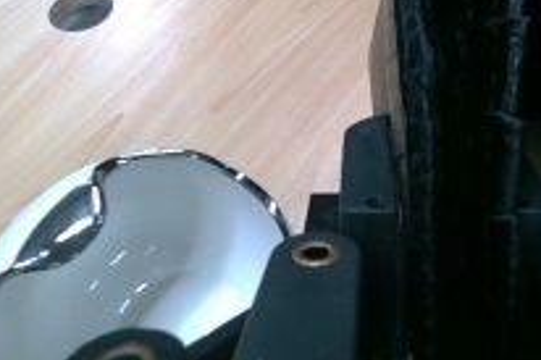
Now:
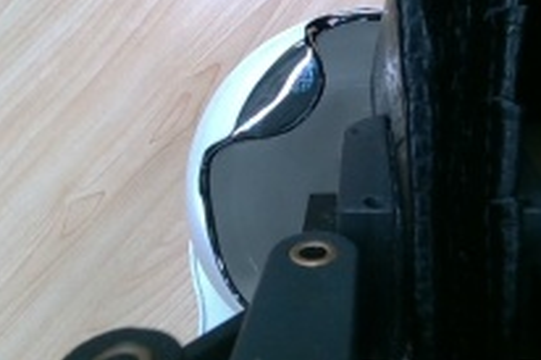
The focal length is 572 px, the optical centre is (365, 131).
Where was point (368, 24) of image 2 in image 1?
[152, 163]
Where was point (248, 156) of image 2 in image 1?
[30, 287]
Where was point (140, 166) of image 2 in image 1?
out of view
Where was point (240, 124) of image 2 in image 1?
[23, 258]
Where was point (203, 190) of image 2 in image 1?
out of view
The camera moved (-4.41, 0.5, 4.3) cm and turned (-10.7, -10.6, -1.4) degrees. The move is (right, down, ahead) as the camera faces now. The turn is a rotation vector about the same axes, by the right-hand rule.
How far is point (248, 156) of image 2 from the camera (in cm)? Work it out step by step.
In image 1: (30, 287)
Lens distortion: small
Without the rotation = (30, 287) rotated by (10.7, 10.6, 1.4) degrees = (165, 162)
Shift in x = 165 - 248 = -83 px
Pixels from centre = 165 - 365 = -200 px
Depth = (focal length * move right - pixels from centre * move ahead) / shift = (572 * (-4.41) - (-200) * 4.3) / (-83) = (-2522.52 - (-860)) / (-83) = -1662.52 / (-83) = 20.0 cm
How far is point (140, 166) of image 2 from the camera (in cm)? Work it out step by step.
In image 1: out of view, so can't triangulate
Depth by eye: about 32.0 cm
